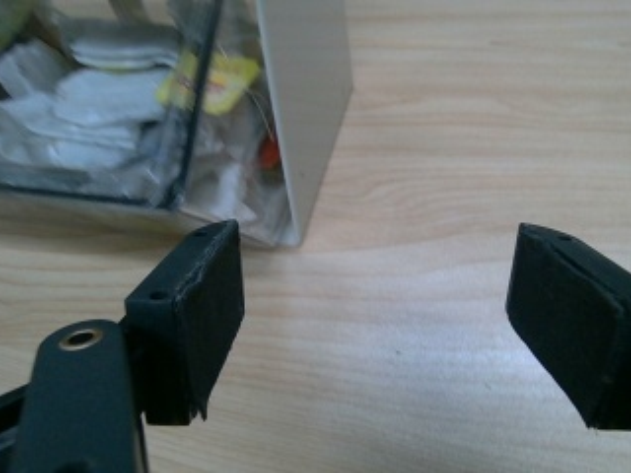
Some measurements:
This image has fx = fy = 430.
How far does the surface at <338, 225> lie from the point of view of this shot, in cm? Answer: 20.2 cm.
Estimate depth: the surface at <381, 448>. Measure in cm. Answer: 14.1 cm.
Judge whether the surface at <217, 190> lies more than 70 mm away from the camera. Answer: Yes.
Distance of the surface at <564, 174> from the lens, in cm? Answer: 19.8 cm.
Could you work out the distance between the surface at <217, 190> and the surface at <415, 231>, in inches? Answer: 3.5 in.
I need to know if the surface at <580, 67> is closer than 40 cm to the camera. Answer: Yes.
